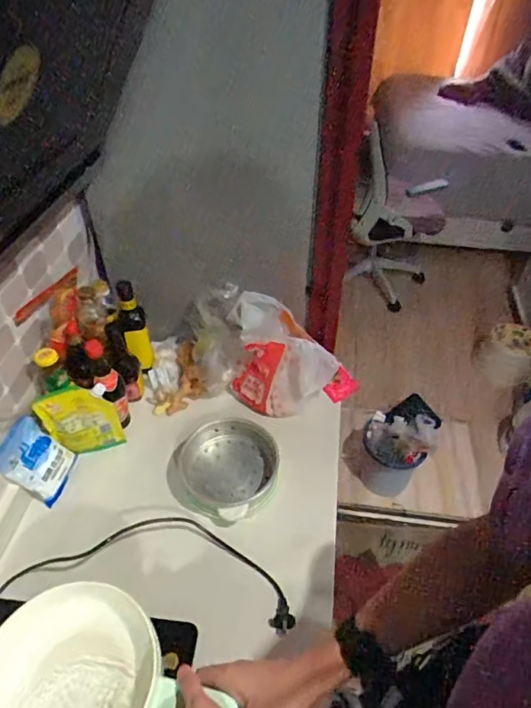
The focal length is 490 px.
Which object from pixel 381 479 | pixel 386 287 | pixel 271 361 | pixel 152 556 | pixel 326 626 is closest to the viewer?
pixel 326 626

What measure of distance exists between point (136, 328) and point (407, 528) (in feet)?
3.725

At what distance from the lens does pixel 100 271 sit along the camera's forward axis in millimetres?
1087

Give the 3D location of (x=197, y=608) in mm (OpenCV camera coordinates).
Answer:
(-117, 443, 845)

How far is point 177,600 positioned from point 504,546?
597 millimetres

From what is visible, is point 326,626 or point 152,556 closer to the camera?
point 326,626

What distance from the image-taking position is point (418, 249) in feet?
8.220

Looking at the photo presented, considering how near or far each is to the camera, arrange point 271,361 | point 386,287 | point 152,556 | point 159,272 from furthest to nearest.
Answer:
point 386,287 → point 159,272 → point 271,361 → point 152,556

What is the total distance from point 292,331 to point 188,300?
32.4cm

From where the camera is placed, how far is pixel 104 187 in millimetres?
922

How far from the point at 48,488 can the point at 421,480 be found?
5.054 ft

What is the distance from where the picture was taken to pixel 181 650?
2.257 ft

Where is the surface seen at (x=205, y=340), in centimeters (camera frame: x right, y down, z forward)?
(-13.6, -3.1, 110.7)

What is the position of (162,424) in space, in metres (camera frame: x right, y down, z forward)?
(-0.225, 0.154, 1.057)

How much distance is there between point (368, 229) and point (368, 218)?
10.3 cm

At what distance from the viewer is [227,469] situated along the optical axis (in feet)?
3.247

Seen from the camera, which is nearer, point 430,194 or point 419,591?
point 419,591

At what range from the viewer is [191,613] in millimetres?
842

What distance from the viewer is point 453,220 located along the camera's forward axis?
2280mm

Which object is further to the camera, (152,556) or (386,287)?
(386,287)

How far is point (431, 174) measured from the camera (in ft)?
6.398

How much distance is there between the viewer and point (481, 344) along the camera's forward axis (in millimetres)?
1925

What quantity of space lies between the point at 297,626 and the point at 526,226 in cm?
216.9
